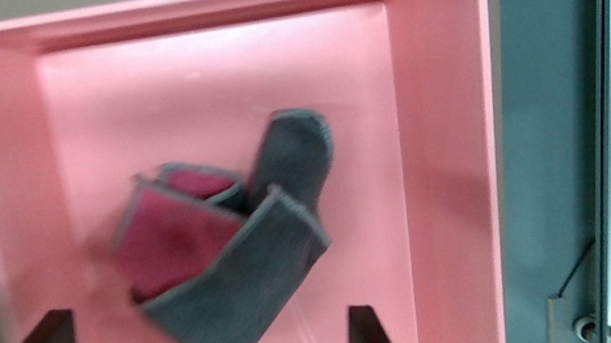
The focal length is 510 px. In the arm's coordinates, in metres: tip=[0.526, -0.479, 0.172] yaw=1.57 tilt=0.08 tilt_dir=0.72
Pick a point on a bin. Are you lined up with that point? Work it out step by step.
Bin: pixel (218, 4)
Going straight down, the gripper lands at: (213, 182)
Gap right in the image ≈ 0.006 m
Gap up in the image ≈ 0.106 m
Image right, in the arm's axes = (cos(yaw), sin(yaw)) = (cos(1.57), sin(1.57)) = (0.001, 1.000)
Image up, in the arm's axes = (-sin(yaw), cos(yaw)) = (-1.000, 0.001)
Move = gap right × image right + gap up × image up = 0.006 × (0.001, 1.000) + 0.106 × (-1.000, 0.001) = (-0.106, 0.006) m
Target = tip + move = (0.526, -0.479) + (-0.106, 0.006) = (0.420, -0.473) m
Distance to move = √((-0.106)² + 0.006²) = 0.106 m
Lined up (within 0.02 m)? 0.106 ≥ 0.02, so no
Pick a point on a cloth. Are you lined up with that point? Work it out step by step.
Cloth: pixel (257, 270)
Going straight down, the gripper lands at: (213, 182)
Gap right in the image ≈ 0.025 m
Gap up in the image ≈ -0.042 m
Image right, in the arm's axes = (cos(yaw), sin(yaw)) = (cos(1.57), sin(1.57)) = (0.001, 1.000)
Image up, in the arm's axes = (-sin(yaw), cos(yaw)) = (-1.000, 0.001)
Move = gap right × image right + gap up × image up = 0.025 × (0.001, 1.000) + (-0.042) × (-1.000, 0.001) = (0.042, 0.025) m
Target = tip + move = (0.526, -0.479) + (0.042, 0.025) = (0.568, -0.454) m
Distance to move = √(0.042² + 0.025²) = 0.049 m
Lined up (within 0.02 m)? 0.049 ≥ 0.02, so no
